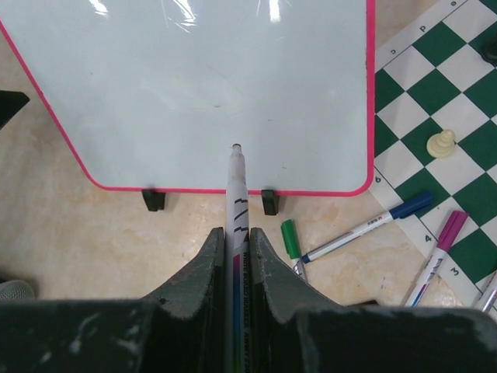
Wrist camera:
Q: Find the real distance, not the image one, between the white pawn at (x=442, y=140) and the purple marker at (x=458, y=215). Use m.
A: Approx. 0.072 m.
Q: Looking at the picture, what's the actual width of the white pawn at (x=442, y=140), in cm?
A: Approx. 2.5 cm.
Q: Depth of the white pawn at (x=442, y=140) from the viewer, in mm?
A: Approx. 302 mm.
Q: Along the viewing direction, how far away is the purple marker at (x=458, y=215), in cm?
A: Approx. 30.8 cm.
